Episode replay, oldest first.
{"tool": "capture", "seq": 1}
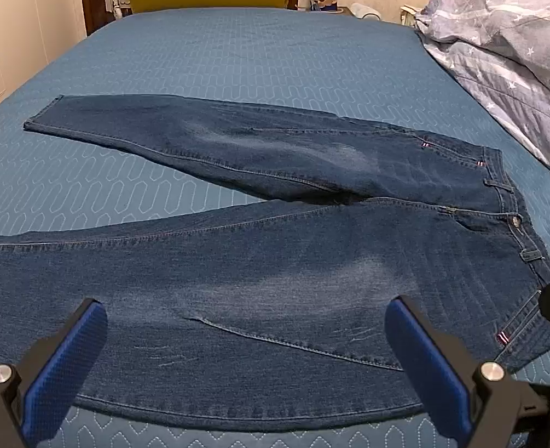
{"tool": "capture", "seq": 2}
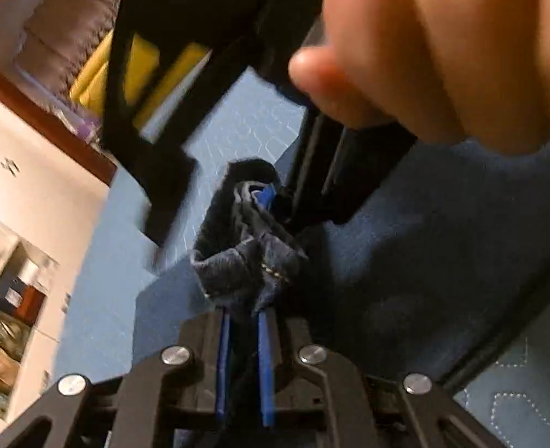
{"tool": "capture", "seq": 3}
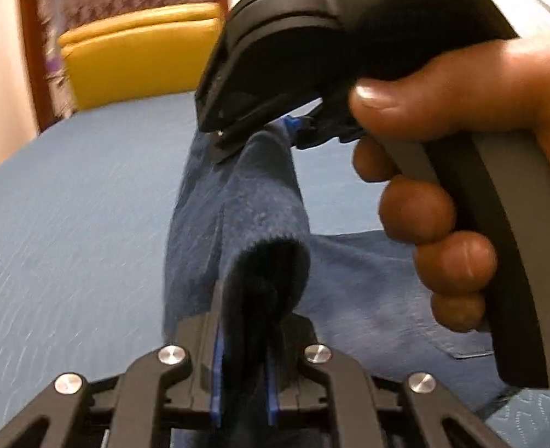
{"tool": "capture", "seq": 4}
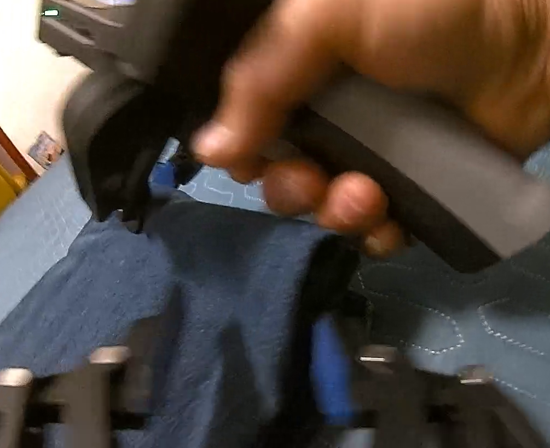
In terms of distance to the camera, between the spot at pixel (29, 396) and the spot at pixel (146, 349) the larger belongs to the spot at pixel (146, 349).
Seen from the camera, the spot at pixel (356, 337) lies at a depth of 97 mm.
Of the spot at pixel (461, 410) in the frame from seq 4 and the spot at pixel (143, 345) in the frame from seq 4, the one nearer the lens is the spot at pixel (461, 410) in the frame from seq 4.
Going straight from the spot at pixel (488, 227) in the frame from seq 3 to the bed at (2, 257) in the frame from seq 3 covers 657 mm.
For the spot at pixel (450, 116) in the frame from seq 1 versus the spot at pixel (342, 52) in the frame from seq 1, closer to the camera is the spot at pixel (450, 116) in the frame from seq 1.
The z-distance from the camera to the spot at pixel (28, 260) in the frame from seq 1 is 361 mm.
